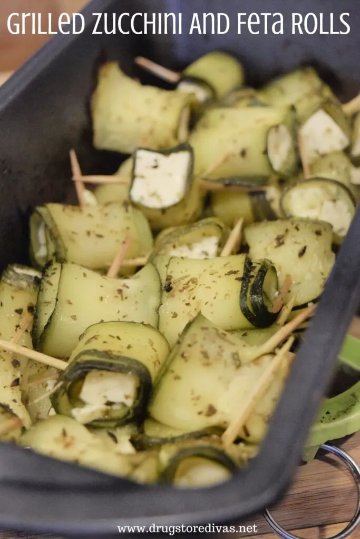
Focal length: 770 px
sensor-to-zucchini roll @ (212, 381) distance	264 mm.
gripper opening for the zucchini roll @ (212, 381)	43 mm.
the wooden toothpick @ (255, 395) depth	255 mm.
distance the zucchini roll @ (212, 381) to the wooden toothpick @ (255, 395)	16 mm.
